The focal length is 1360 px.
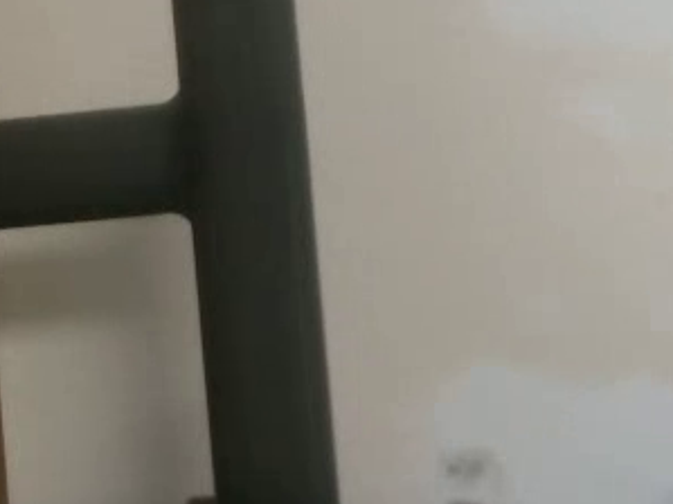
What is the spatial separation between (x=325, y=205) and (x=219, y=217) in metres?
0.09

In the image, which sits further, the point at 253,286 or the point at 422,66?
the point at 422,66

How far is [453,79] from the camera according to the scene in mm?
233

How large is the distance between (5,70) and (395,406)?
0.291ft

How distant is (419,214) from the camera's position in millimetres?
232

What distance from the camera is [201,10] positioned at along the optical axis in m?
0.14

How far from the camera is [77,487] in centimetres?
23.1

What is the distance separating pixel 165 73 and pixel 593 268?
0.08 meters

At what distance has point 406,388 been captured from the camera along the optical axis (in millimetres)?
230

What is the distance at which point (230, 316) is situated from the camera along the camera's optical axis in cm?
13.9

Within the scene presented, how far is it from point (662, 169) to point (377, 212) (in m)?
0.05

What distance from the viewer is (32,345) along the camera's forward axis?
0.23 m

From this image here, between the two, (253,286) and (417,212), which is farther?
(417,212)

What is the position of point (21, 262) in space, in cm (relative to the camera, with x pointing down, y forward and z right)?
(0.2, 23.4, -5.4)

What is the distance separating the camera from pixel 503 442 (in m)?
0.23

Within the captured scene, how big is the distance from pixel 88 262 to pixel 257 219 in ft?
0.33

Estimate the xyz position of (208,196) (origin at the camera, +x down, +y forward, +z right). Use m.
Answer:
(-0.006, 0.140, -0.013)

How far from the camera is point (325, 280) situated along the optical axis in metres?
0.23

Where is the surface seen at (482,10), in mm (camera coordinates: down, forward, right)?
(-41, 233, 25)

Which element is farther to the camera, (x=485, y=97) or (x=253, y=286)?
(x=485, y=97)
